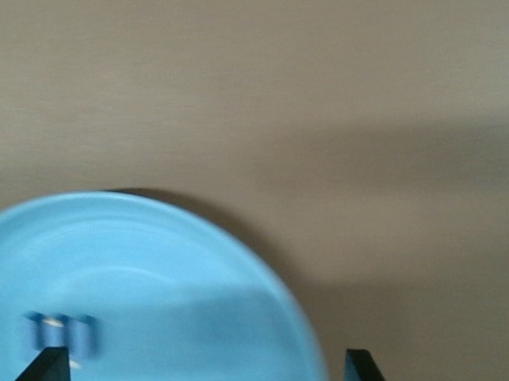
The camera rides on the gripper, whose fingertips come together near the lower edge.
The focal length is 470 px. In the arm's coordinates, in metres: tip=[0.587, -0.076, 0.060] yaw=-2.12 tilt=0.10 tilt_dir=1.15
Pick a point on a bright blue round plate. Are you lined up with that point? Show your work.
Bright blue round plate: at (209, 303)
Where the gripper would land: (226, 315)
Offset right in the image: about -0.008 m
Offset up in the image: about 0.006 m
Image right, in the arm's axes = (cos(yaw), sin(yaw)) = (cos(-2.12), sin(-2.12)) = (-0.522, -0.853)
Image up, in the arm's axes = (-sin(yaw), cos(yaw)) = (0.853, -0.522)
Move = offset right * image right + offset up * image up = -0.008 * (-0.522, -0.853) + 0.006 * (0.853, -0.522) = (0.009, 0.004) m
New position = tip + move = (0.587, -0.076) + (0.009, 0.004) = (0.596, -0.072) m
Distance to move = sqrt(0.009^2 + 0.004^2) = 0.010 m
Lined up (within 0.02 m)? 0.010 < 0.02, so yes
